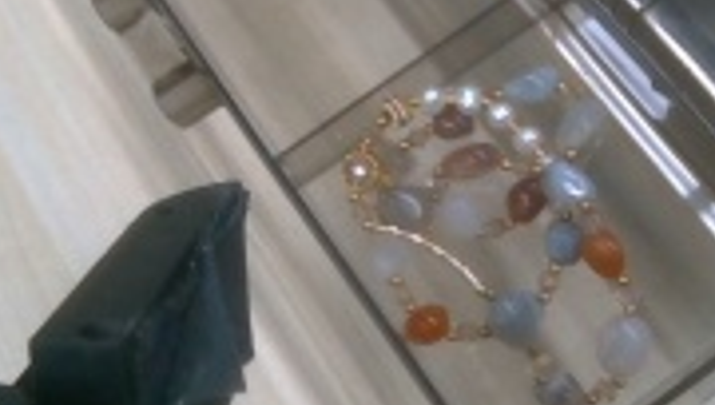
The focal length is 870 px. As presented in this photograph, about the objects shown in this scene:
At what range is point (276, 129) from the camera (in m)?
0.21

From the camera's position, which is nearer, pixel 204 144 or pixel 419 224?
pixel 419 224

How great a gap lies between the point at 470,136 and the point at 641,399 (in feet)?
0.19

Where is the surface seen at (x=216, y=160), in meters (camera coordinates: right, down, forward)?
(-0.032, -0.010, 0.205)

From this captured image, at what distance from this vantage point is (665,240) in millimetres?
191

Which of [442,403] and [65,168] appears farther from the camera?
[65,168]

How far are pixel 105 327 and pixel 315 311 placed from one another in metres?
0.12

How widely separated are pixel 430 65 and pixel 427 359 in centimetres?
8.0

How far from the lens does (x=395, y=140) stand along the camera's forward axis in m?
0.16

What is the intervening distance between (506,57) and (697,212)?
58 mm

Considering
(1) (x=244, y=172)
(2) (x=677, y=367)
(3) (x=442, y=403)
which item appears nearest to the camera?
(3) (x=442, y=403)

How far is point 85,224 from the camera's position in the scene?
202 mm

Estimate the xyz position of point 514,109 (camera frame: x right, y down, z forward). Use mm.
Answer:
(30, -18, 162)

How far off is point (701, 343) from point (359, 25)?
0.11m

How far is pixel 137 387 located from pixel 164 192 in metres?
0.14

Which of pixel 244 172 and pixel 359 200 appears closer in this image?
pixel 359 200

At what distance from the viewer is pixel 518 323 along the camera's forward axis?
6.01 inches

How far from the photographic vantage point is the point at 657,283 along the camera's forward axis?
0.618 ft

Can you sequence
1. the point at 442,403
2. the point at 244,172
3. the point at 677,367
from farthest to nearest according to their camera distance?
the point at 244,172 → the point at 677,367 → the point at 442,403

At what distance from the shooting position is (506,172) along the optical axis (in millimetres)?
159

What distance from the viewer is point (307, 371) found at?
0.19 m

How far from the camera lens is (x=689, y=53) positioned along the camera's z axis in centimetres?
20.5

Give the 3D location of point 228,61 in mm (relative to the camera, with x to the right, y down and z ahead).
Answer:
(-31, -34, 213)
